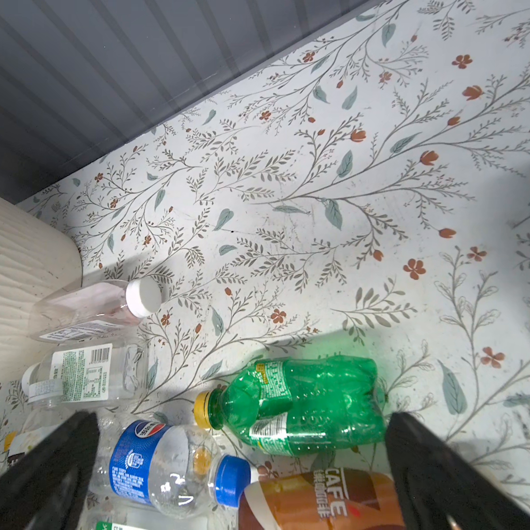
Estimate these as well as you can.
Prompt: Estimate the physical length of the white-capped bottle near (112, 304) from the picture. I need it in centimetres. No need to be exact. Answer in JSON.
Response: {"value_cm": 16}

Prompt: teleop here, will the white-capped bottle near (112, 304) fit between the pads at 10 centimetres open? Answer in JSON.
Response: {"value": true}

Prompt: What's nearer the camera in this picture, the green bottle near (298, 407) or the white-capped bottle near (112, 304)? Answer in JSON.
Response: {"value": "green bottle"}

